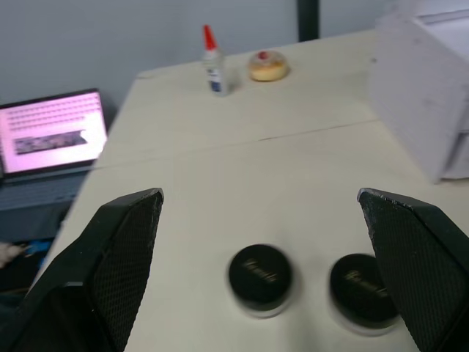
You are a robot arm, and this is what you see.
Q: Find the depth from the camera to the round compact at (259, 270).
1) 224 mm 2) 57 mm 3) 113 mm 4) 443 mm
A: 1) 224 mm
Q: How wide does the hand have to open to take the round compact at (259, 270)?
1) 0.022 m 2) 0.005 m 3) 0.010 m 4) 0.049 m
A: 4) 0.049 m
